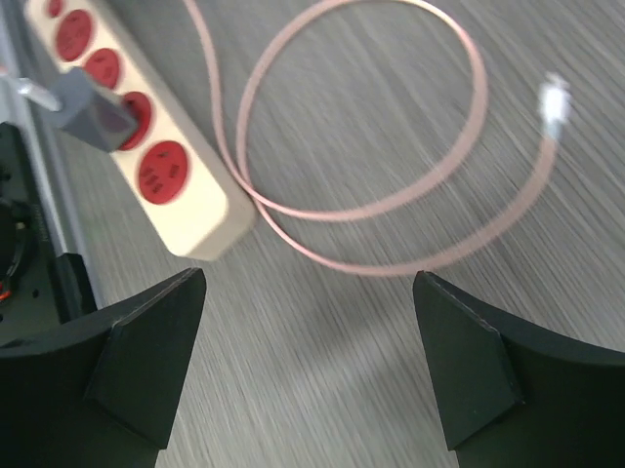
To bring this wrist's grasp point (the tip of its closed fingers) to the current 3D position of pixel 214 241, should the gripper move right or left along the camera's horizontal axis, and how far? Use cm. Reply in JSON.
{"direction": "left", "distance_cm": 5.1}

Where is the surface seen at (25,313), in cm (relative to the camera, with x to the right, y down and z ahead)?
(-20.3, 5.6, 26.7)

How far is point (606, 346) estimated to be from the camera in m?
0.154

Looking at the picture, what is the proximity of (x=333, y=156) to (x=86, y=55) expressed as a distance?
18.3cm

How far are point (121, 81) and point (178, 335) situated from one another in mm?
186

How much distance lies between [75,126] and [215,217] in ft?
0.283

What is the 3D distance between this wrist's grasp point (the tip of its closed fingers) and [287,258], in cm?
6.3

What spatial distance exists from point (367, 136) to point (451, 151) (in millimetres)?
44

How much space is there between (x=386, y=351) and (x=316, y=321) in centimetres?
3.8

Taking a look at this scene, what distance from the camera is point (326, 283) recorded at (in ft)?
0.659

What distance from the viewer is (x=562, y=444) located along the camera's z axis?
0.212 ft

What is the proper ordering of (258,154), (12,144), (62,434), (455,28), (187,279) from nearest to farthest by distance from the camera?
(62,434), (187,279), (455,28), (258,154), (12,144)

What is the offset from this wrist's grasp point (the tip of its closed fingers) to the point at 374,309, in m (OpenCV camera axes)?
(0.033, 0.020, 0.041)

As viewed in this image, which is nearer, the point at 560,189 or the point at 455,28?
the point at 560,189

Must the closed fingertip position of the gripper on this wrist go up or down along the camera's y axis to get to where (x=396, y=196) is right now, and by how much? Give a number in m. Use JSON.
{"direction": "up", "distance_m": 0.037}

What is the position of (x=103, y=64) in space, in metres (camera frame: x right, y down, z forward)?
(-0.134, -0.107, 0.241)

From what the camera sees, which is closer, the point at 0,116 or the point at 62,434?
the point at 62,434

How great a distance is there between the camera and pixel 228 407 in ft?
0.697

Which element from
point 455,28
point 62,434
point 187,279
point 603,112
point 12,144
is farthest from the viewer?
point 12,144

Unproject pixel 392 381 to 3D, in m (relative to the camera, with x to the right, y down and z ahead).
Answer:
(0.037, 0.071, 0.183)

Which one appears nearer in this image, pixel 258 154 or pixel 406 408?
pixel 406 408

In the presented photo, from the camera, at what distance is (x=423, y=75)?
19.6 centimetres

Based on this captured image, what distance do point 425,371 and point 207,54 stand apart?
23.2cm

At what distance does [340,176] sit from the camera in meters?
0.206

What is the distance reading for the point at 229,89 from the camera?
240 millimetres

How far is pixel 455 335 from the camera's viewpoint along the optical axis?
10.6cm

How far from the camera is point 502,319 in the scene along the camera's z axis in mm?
95
